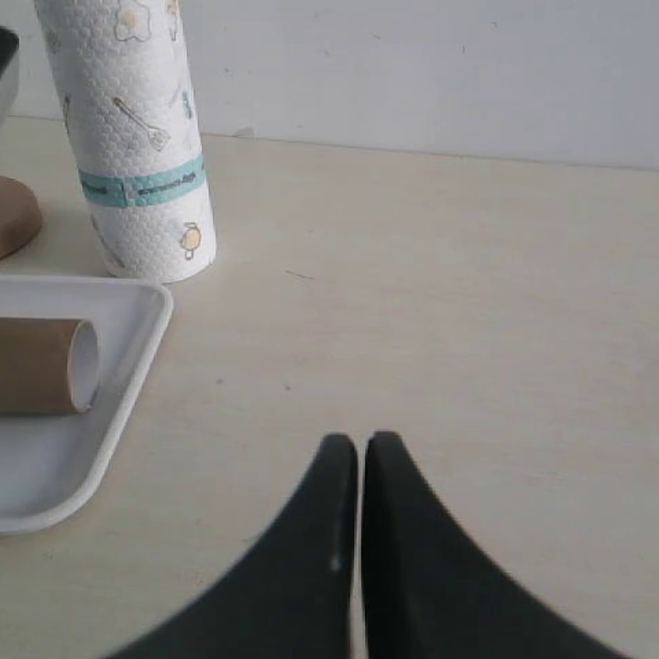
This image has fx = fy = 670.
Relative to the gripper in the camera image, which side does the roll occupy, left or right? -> left
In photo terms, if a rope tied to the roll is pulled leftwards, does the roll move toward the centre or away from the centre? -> away from the centre
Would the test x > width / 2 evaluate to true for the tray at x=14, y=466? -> no
